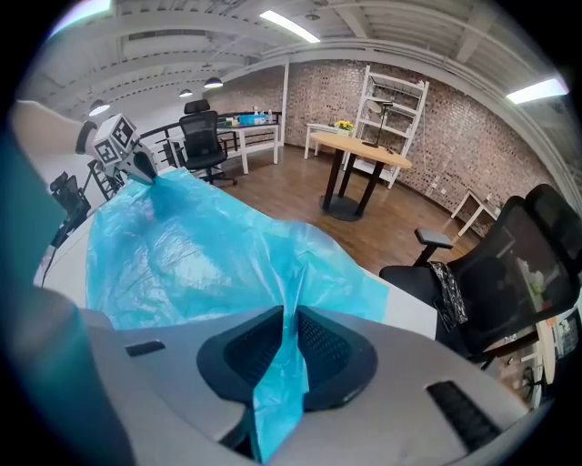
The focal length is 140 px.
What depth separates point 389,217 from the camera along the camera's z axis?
158.2 cm

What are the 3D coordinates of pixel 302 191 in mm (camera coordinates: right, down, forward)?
(141, -603, 1810)

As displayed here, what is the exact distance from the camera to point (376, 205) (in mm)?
1754

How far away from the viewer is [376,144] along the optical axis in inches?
43.54

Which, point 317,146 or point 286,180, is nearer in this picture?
point 286,180

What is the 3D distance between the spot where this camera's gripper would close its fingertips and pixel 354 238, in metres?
1.324

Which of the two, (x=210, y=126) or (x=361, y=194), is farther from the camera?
(x=361, y=194)

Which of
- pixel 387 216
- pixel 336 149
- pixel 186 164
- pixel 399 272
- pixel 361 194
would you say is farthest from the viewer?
pixel 361 194

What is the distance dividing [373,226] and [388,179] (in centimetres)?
151.7

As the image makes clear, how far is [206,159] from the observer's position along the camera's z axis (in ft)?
4.520

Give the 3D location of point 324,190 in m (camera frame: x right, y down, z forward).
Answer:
(0.457, -0.644, 1.871)

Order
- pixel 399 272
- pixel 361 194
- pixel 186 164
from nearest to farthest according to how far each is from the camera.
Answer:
1. pixel 399 272
2. pixel 186 164
3. pixel 361 194

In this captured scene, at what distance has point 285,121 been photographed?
3.150m

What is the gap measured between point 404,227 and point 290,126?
3729 mm

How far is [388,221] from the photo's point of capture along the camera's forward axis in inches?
60.15

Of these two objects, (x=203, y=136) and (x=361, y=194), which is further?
(x=361, y=194)

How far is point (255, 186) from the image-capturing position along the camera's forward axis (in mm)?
1839

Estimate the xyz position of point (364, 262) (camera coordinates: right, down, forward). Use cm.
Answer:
(62.4, 23.0, 109.8)

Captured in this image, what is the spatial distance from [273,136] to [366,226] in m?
3.654

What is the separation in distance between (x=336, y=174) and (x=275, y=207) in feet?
2.424

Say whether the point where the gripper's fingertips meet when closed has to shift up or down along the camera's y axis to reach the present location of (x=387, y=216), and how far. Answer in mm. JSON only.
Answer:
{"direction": "up", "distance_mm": 318}

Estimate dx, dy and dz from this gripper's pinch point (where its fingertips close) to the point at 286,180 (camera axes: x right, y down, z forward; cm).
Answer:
(-7.0, -89.5, 189.6)

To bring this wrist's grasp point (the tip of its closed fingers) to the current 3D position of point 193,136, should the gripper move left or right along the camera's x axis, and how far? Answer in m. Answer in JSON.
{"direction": "left", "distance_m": 1.275}

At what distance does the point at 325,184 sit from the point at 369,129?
1834mm

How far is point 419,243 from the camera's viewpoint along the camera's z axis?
1.307 metres

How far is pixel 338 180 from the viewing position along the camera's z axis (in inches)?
86.16

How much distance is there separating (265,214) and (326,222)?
63.9 centimetres
